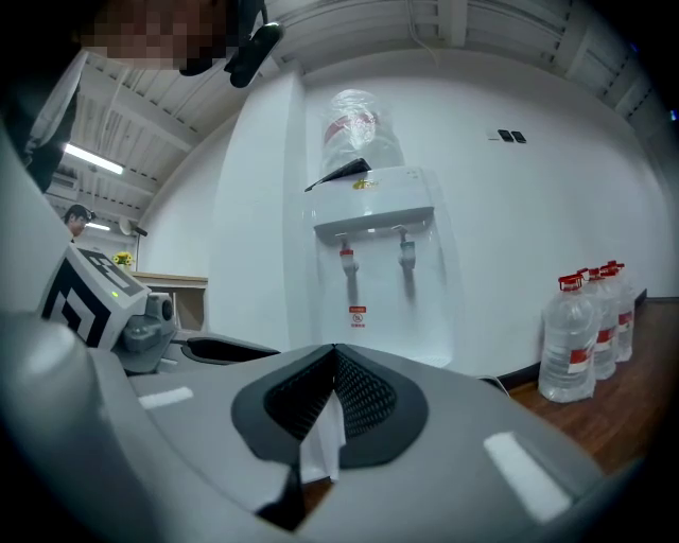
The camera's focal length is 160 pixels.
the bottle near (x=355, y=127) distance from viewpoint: 14 inches
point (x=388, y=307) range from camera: 12 inches
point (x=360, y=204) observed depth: 12 inches
